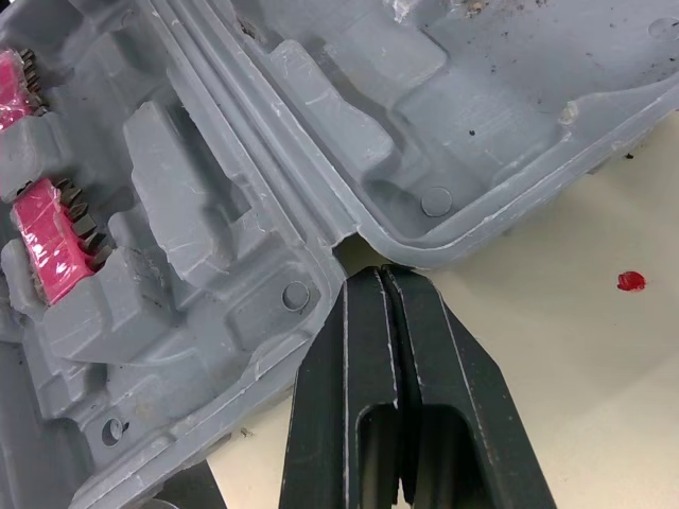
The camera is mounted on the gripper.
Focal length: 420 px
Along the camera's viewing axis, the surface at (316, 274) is 10 centimeters out.
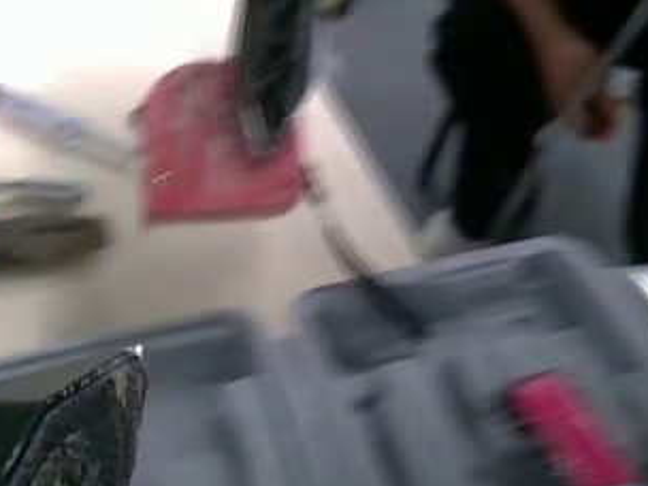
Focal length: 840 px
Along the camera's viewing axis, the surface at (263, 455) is 25 centimeters out.
